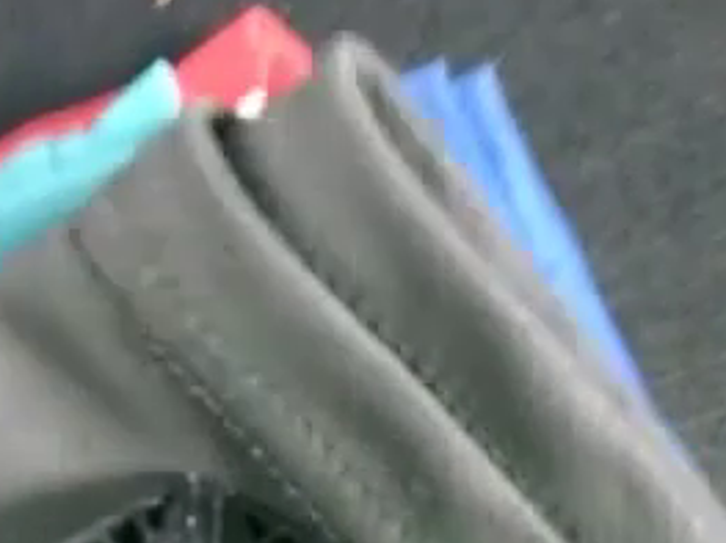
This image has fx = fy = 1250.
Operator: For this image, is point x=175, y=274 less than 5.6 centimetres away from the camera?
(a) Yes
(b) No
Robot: (b) No
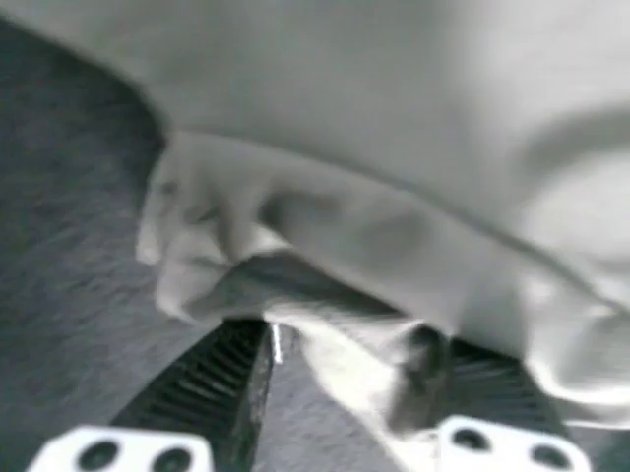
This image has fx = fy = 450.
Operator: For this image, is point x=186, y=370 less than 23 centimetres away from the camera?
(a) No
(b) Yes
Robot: (b) Yes
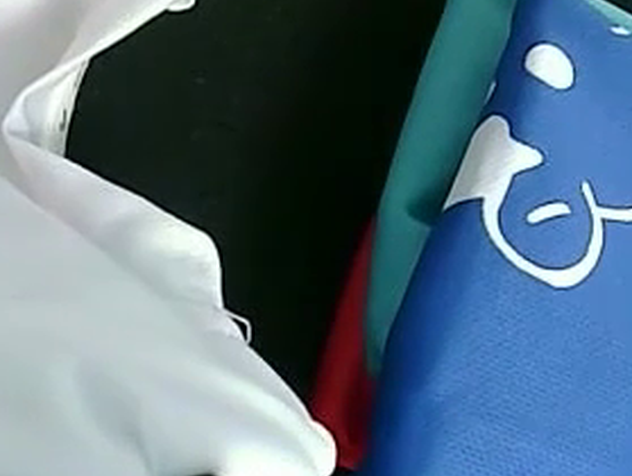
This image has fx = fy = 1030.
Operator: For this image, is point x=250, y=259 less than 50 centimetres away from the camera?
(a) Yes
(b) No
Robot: (a) Yes
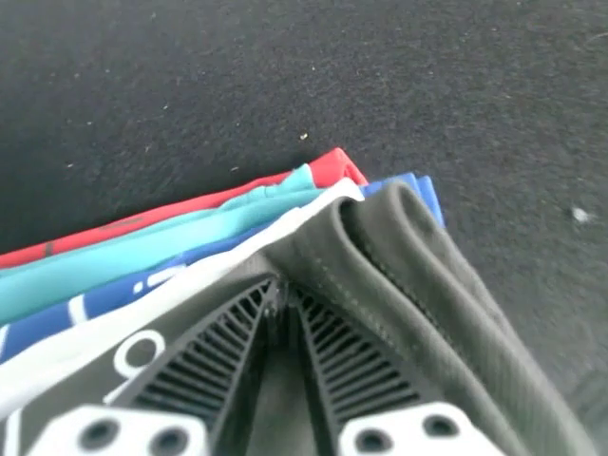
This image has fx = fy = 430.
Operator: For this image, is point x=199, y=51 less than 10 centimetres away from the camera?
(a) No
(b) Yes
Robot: (a) No
